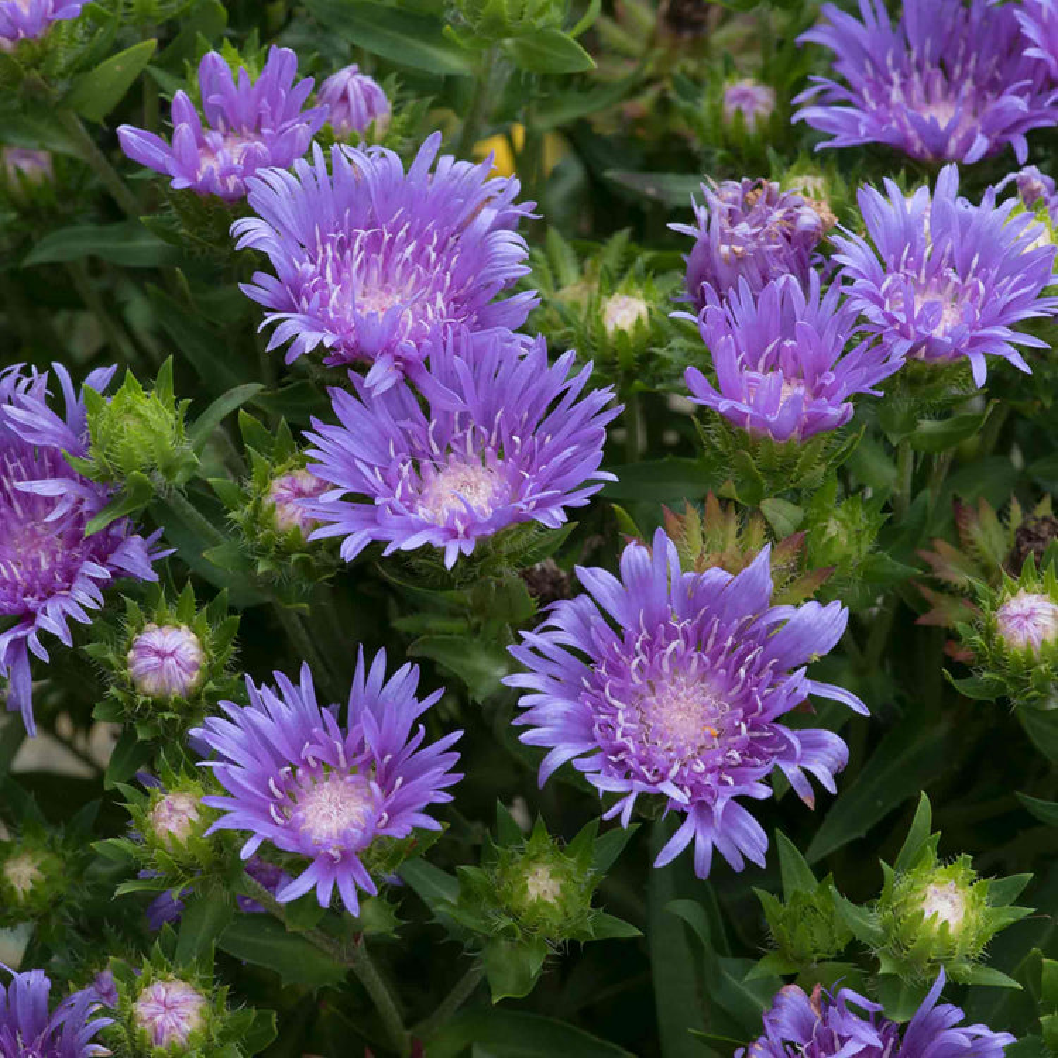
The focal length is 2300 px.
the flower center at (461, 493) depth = 0.467 m
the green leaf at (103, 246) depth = 0.541 m
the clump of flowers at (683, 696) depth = 0.453 m
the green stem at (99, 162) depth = 0.541 m
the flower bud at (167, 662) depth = 0.453 m
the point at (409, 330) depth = 0.461 m
